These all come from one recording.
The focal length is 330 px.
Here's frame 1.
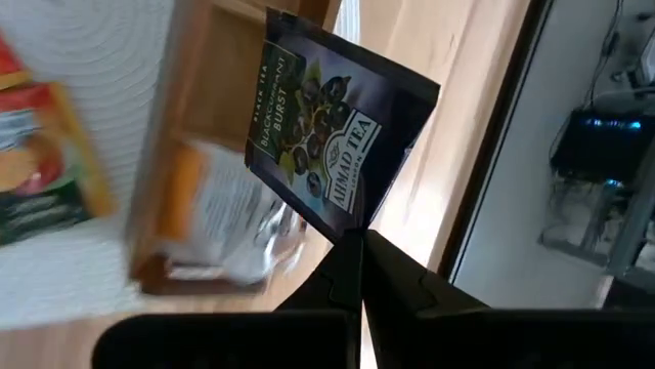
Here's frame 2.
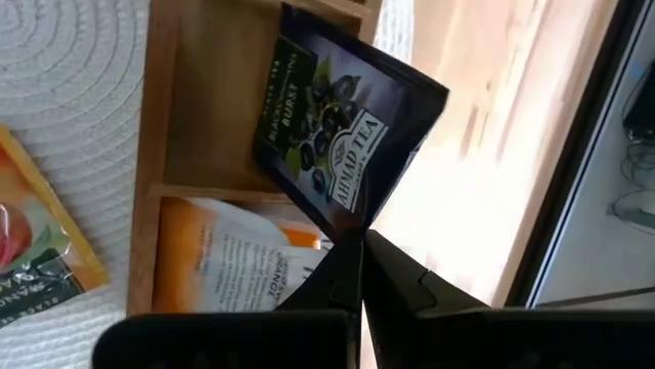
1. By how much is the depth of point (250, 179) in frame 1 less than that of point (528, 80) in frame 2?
9.3 cm
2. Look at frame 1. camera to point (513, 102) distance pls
38.9 cm
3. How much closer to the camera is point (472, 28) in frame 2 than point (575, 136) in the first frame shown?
210.8 cm
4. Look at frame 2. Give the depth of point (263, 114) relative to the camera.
13.6 cm
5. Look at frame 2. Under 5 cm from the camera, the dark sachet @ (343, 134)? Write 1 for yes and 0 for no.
0
